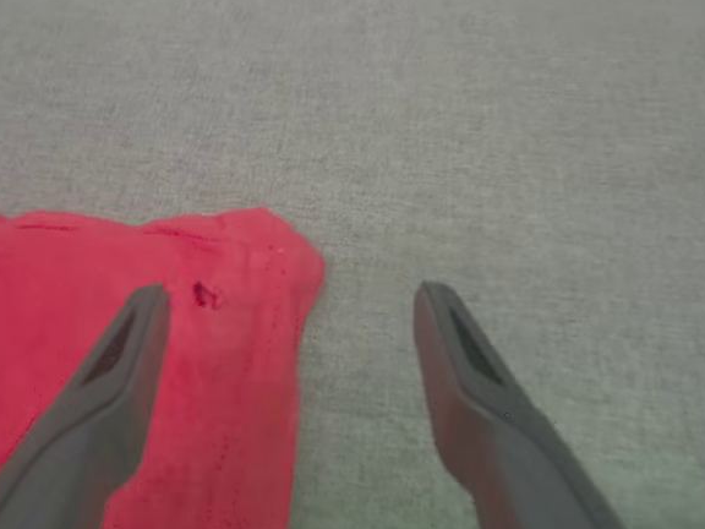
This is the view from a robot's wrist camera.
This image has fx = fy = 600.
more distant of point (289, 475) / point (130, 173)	point (130, 173)
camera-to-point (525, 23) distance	24.7 cm
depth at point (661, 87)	22.9 cm
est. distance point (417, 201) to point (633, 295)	6.6 cm
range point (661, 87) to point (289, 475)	18.9 cm
